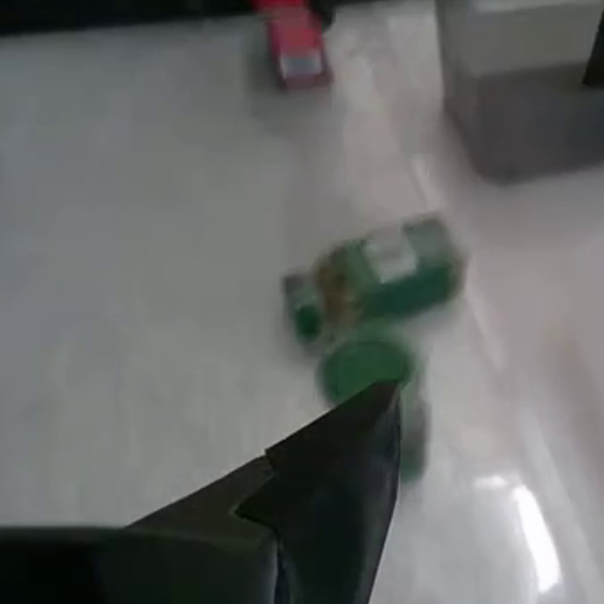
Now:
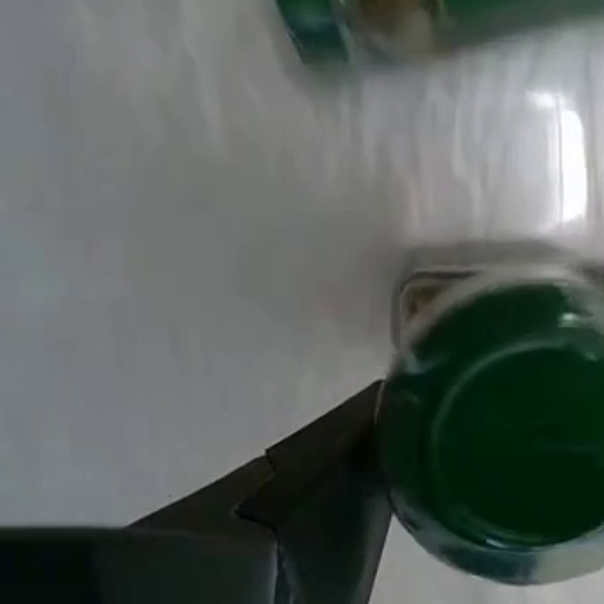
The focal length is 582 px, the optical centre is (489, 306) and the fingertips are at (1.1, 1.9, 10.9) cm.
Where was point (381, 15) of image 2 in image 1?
[332, 311]
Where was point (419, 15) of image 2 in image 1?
[350, 310]
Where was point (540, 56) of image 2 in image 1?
[407, 327]
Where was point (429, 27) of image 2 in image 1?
[352, 313]
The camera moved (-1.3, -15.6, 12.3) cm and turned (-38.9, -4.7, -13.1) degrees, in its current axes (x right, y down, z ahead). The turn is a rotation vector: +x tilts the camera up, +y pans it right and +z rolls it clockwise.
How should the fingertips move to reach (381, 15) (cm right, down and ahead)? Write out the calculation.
In image 1: (332, 311)
Lens distortion: small
With the camera's turn undone = (332, 311) rotated by (38.9, 4.7, 13.1) degrees = (404, -193)
Parallax in y = -193 - 15 = -208 px
Pixels from centre = -193 - 306 = -499 px
Depth = (focal length * move down - pixels from centre * move ahead) / parallax = (582 * (-15.6) - (-499) * 12.3) / (-208) = (-9079.2 - (-6137.7)) / (-208) = -2941.5 / (-208) = 14.1 cm
Right of the camera = (x - centre x) * depth / focal length = (381 - 489) * 14.1 / 582 = -2.6 cm
Down from the camera = (y - centre y) * depth / focal length = (15 - 306) * 14.1 / 582 = -7.0 cm
Offset = (right, down, depth) - fingertips = (-2.6, -7.0, 14.1) - (1.1, 1.9, 10.9) = (-3.7, -8.9, 3.2) cm
Between the fingers? no
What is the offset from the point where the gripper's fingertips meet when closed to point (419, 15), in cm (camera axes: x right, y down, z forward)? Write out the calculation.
In image 1: (350, 310)
Lens distortion: small
With the camera's turn undone = (350, 310) rotated by (38.9, 4.7, 13.1) degrees = (426, -189)
Parallax in y = -189 - 15 = -204 px
Pixels from centre = -189 - 306 = -495 px
Depth = (focal length * move down - pixels from centre * move ahead) / parallax = (582 * (-15.6) - (-495) * 12.3) / (-204) = (-9079.2 - (-6088.5)) / (-204) = -2990.7 / (-204) = 14.7 cm
Right of the camera = (x - centre x) * depth / focal length = (419 - 489) * 14.7 / 582 = -1.8 cm
Down from the camera = (y - centre y) * depth / focal length = (15 - 306) * 14.7 / 582 = -7.3 cm
Offset = (right, down, depth) - fingertips = (-1.8, -7.3, 14.7) - (1.1, 1.9, 10.9) = (-2.9, -9.2, 3.8) cm
Between the fingers? no
